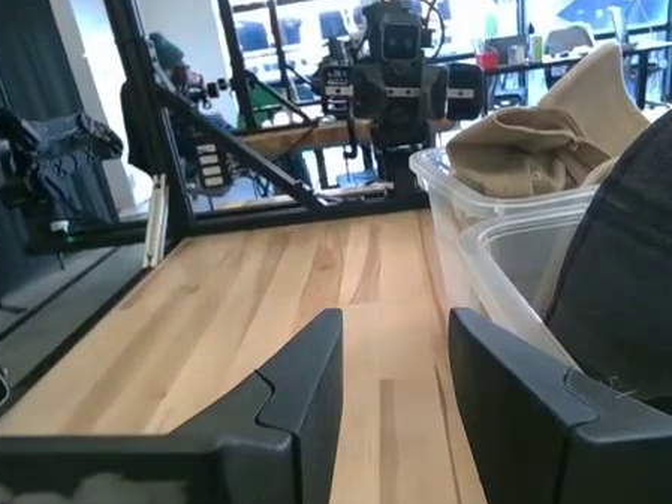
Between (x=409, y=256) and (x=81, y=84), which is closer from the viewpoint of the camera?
(x=409, y=256)

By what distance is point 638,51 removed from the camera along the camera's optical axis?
3.87 m

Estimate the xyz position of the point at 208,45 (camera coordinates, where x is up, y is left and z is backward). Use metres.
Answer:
(1.427, 0.875, -3.406)

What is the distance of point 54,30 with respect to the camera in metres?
3.43

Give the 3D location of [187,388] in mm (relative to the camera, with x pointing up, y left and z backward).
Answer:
(-114, 123, -411)

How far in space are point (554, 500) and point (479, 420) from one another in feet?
0.08

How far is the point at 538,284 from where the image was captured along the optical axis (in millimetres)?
281

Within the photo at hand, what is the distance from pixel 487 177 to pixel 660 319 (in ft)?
0.72

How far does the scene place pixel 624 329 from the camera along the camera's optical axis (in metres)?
0.15

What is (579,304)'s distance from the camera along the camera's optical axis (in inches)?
6.29

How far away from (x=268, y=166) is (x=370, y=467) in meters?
0.55

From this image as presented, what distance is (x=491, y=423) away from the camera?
3.14 inches

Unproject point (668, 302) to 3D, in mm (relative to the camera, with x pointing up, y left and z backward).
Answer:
(-15, -96, -135)

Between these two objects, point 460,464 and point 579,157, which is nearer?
point 460,464

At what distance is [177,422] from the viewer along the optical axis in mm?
370

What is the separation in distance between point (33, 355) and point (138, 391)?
0.17m

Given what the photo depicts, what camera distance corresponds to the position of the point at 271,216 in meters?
0.80

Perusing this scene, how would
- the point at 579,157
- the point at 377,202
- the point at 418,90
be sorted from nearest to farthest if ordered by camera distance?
the point at 579,157, the point at 418,90, the point at 377,202

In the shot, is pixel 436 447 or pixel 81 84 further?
pixel 81 84

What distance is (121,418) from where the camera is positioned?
38.9 cm

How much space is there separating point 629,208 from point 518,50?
4.26 metres

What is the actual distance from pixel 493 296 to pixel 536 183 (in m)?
0.22

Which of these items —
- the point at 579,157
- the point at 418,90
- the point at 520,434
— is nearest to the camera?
the point at 520,434
